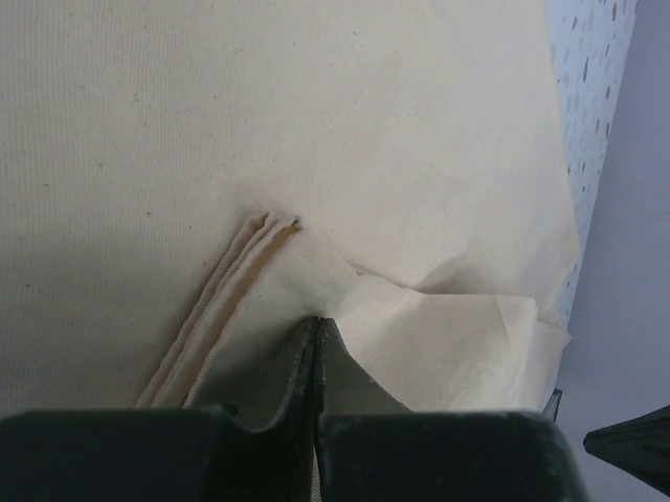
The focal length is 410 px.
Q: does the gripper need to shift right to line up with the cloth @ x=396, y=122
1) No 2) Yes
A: 2)
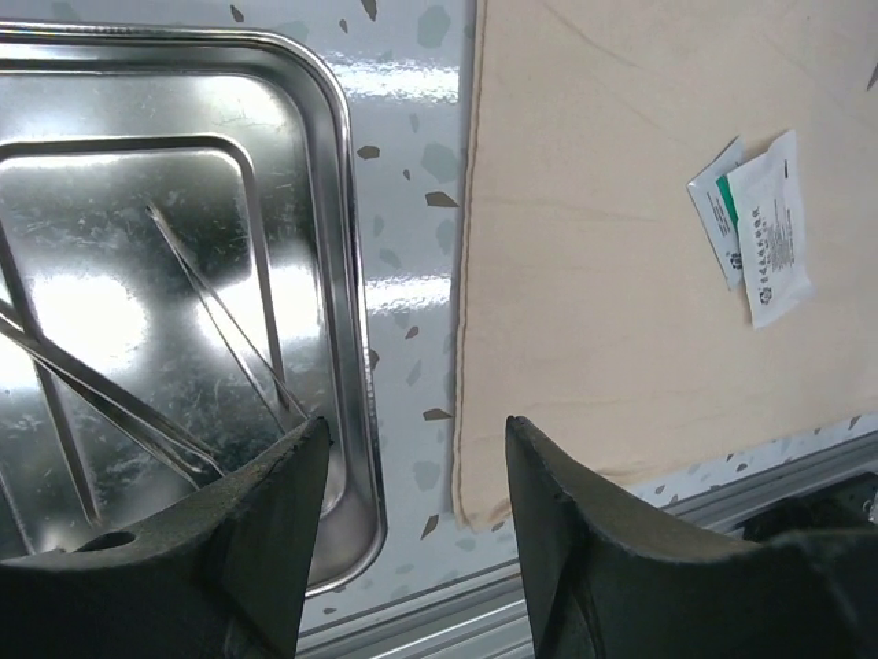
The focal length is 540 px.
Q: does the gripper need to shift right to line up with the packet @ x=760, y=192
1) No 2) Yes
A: 2)
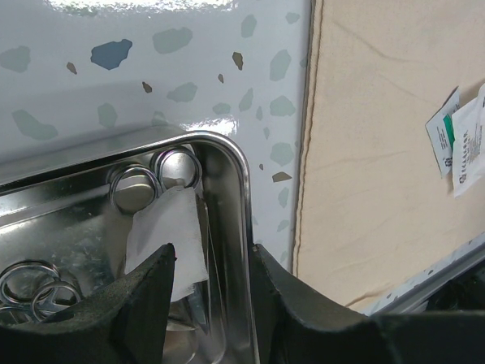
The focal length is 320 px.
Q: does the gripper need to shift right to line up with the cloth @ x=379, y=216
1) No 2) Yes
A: 2)
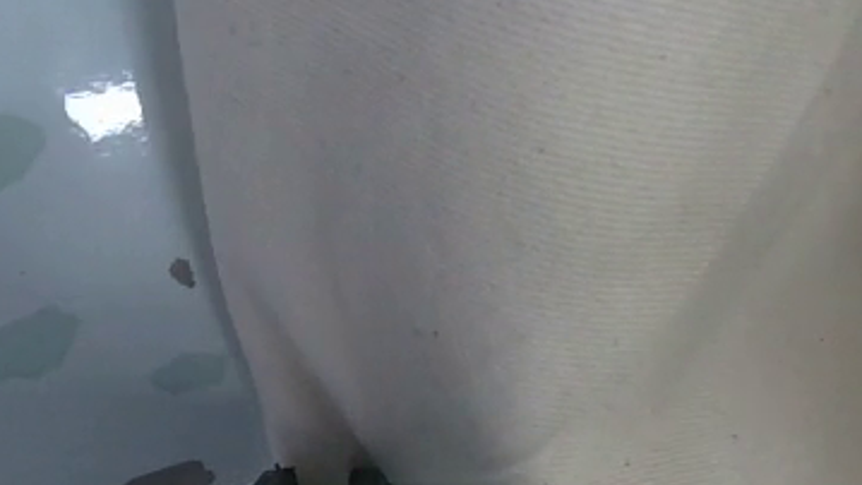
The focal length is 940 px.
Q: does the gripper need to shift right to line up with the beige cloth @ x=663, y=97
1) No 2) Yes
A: 2)
